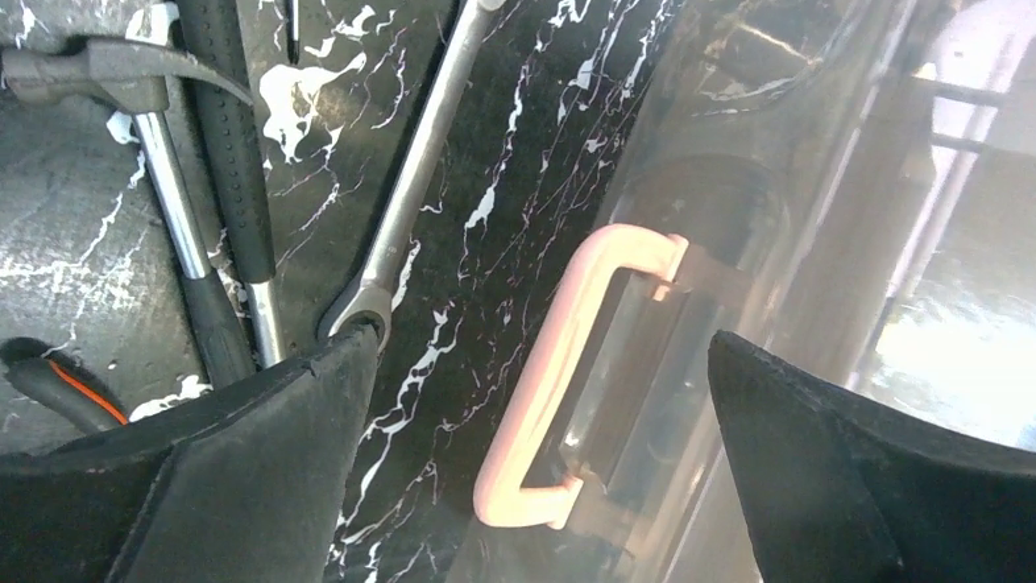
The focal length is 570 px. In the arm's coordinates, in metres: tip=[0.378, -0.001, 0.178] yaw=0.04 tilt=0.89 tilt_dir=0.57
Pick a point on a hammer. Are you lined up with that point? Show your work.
Hammer: at (81, 69)
Going straight down, the gripper lands at: (274, 199)
Gap right in the image ≈ -0.055 m
Gap up in the image ≈ 0.060 m
Image right, in the arm's axes = (cos(yaw), sin(yaw)) = (cos(0.04), sin(0.04)) = (0.999, 0.040)
Image up, in the arm's axes = (-sin(yaw), cos(yaw)) = (-0.040, 0.999)
Move = gap right × image right + gap up × image up = -0.055 × (0.999, 0.040) + 0.060 × (-0.040, 0.999) = (-0.057, 0.058) m
Target = tip + move = (0.378, -0.001) + (-0.057, 0.058) = (0.321, 0.057) m
Distance to move = √((-0.057)² + 0.058²) = 0.081 m
Lined up (within 0.02 m)? 0.081 ≥ 0.02, so no
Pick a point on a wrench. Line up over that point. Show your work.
Wrench: at (422, 161)
Going straight down, the gripper lands at: (274, 199)
Gap right in the image ≈ 0.069 m
Gap up in the image ≈ 0.004 m
Image right, in the arm's axes = (cos(yaw), sin(yaw)) = (cos(0.04), sin(0.04)) = (0.999, 0.040)
Image up, in the arm's axes = (-sin(yaw), cos(yaw)) = (-0.040, 0.999)
Move = gap right × image right + gap up × image up = 0.069 × (0.999, 0.040) + 0.004 × (-0.040, 0.999) = (0.069, 0.007) m
Target = tip + move = (0.378, -0.001) + (0.069, 0.007) = (0.447, 0.006) m
Distance to move = √(0.069² + 0.007²) = 0.069 m
Lined up before the move (within 0.02 m)? 0.069 ≥ 0.02, so no
